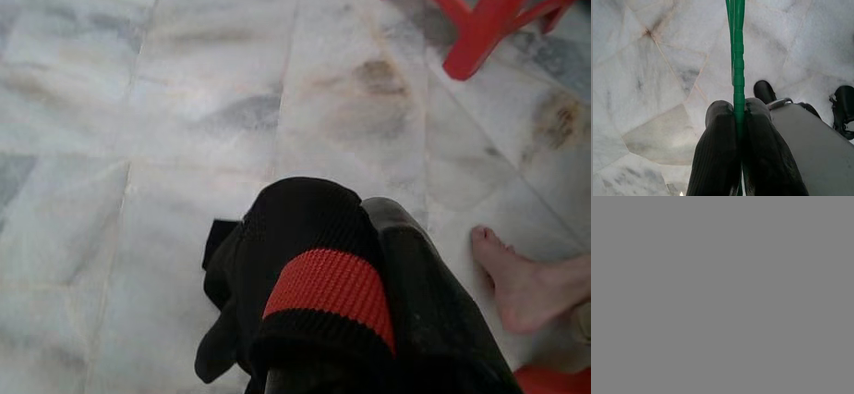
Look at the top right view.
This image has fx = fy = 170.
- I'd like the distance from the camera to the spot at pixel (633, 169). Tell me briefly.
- About 0.745 m from the camera.
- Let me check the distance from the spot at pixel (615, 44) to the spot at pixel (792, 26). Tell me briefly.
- roughly 0.701 m
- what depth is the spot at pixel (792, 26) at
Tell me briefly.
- 0.580 m from the camera.
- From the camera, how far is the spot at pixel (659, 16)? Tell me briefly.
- Close to 0.633 m.
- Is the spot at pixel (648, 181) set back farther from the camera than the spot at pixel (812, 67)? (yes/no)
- yes
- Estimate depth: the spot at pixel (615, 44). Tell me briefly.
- Estimated at 0.674 m.
